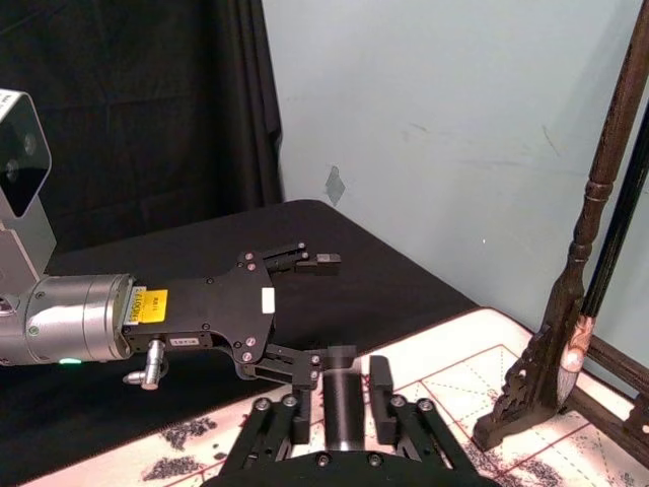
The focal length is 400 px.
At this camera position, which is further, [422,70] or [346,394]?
[422,70]

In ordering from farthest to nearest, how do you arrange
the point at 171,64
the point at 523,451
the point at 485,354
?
the point at 171,64 → the point at 485,354 → the point at 523,451

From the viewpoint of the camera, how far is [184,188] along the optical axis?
2.876 feet

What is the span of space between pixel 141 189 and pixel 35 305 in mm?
639

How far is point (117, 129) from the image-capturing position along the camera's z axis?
2.501 feet

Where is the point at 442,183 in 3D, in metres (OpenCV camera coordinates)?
(0.145, -0.073, 0.479)

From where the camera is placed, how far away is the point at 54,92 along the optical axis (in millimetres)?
687

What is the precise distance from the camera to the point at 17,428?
0.338 metres

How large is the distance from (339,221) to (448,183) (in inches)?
9.69

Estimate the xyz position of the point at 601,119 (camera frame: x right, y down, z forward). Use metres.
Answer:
(0.218, -0.097, 0.308)

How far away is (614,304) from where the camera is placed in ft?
1.095

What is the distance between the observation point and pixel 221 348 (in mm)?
265

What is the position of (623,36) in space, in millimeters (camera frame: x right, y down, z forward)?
(216, -149, 285)

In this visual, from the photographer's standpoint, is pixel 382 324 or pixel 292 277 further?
pixel 292 277

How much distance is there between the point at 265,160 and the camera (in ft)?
2.990

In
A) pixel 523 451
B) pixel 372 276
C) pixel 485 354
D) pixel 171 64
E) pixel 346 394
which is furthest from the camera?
pixel 171 64

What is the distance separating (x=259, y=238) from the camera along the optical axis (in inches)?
25.26

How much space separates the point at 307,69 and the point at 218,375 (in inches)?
21.50

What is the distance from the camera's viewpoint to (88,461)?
309 millimetres

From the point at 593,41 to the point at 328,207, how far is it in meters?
0.488

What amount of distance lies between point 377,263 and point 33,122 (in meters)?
0.439

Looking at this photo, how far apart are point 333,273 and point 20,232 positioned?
0.195 meters

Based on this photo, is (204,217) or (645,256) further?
(204,217)
